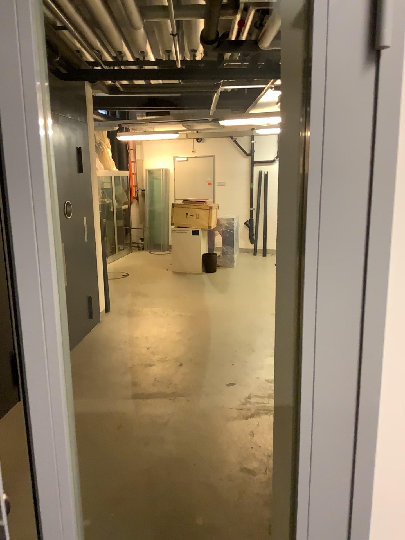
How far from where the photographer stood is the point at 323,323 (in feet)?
2.37

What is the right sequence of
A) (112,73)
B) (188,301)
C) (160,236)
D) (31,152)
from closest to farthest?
(31,152)
(160,236)
(188,301)
(112,73)

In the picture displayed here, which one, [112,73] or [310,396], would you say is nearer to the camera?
[310,396]

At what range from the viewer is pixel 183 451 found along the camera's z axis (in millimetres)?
3104

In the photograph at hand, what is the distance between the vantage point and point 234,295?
2930 millimetres

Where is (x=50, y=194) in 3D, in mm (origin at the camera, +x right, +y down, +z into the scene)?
(-234, -109, 696)

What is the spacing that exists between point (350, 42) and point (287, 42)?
2.77 feet

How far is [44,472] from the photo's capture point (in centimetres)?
76

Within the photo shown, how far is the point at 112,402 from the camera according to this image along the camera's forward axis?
358 cm

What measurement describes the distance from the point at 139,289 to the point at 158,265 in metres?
0.14

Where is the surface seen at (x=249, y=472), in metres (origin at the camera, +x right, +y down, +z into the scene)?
(0.30, 1.33, 2.87)

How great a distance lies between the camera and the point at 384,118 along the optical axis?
65 cm

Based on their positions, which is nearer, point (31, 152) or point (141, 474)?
point (31, 152)

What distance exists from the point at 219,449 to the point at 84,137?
2.24 meters

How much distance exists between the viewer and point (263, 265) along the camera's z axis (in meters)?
2.98

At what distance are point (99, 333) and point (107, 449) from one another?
3.05 feet

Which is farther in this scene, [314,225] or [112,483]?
[112,483]

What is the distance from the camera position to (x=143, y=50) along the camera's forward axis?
2.70 metres

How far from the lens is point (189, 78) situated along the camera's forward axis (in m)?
2.68

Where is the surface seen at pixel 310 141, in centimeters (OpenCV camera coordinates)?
(16, -18, 66)

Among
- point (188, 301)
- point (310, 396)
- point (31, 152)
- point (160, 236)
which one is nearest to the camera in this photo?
point (31, 152)

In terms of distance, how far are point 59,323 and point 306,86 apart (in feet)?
1.75

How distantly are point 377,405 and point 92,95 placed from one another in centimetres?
251
